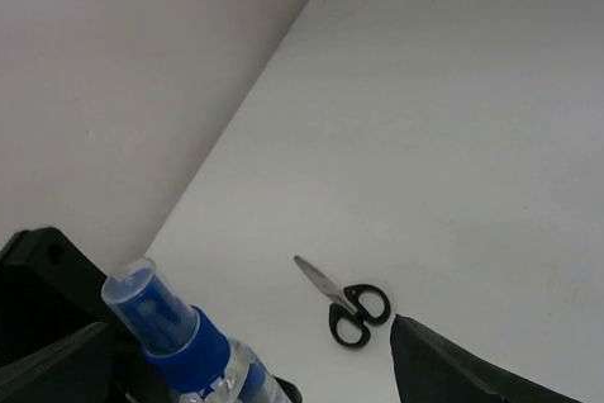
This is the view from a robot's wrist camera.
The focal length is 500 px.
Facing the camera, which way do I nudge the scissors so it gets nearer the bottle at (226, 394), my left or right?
right
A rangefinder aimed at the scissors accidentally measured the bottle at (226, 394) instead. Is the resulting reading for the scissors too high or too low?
too low
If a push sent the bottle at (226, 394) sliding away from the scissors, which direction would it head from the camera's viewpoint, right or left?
left
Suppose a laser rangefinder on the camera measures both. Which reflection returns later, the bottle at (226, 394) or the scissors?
the scissors
